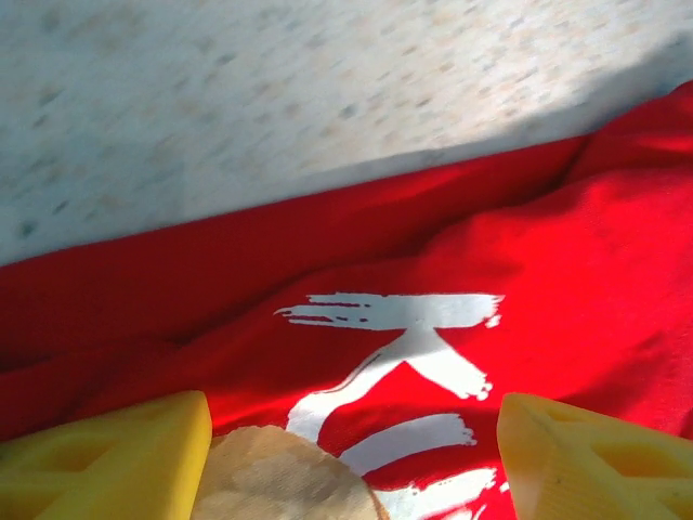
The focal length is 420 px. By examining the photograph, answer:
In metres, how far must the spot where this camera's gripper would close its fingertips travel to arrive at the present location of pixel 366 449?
0.021

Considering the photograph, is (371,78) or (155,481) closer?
(155,481)

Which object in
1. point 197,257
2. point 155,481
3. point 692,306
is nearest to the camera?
point 155,481

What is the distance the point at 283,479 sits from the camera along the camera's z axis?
97 millimetres

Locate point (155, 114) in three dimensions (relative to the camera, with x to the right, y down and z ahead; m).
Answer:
(-0.039, -0.030, 0.086)

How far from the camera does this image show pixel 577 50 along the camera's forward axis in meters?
0.145

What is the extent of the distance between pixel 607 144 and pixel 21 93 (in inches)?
6.48

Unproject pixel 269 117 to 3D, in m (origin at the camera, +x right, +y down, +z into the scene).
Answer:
(-0.018, -0.033, 0.097)

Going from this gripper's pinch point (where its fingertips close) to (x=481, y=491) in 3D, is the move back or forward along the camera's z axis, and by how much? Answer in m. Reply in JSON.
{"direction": "forward", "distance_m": 0.030}

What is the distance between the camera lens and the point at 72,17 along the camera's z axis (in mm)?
77

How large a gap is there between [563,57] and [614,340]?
10.1 cm

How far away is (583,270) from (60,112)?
147 mm

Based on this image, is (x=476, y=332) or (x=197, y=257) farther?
(x=476, y=332)

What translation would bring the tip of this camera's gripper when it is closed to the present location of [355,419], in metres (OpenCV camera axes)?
(0.001, 0.006, 0.013)

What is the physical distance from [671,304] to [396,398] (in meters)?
0.126

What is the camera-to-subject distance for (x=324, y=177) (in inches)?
4.18

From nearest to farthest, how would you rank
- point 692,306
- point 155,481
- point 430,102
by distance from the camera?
1. point 155,481
2. point 430,102
3. point 692,306

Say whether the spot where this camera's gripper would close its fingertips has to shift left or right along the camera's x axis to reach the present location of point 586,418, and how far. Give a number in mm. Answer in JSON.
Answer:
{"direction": "right", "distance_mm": 42}

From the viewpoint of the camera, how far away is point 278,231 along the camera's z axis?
0.100 metres

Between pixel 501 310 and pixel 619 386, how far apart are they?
72 mm

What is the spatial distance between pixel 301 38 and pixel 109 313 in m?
0.074

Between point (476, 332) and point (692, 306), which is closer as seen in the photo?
point (476, 332)

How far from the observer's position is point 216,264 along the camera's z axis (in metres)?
0.094

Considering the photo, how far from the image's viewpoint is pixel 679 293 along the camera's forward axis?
6.39 inches

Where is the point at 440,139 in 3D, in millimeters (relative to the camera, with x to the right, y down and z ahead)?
(27, -35, 122)

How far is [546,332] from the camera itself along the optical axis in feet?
0.437

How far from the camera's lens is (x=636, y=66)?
162 millimetres
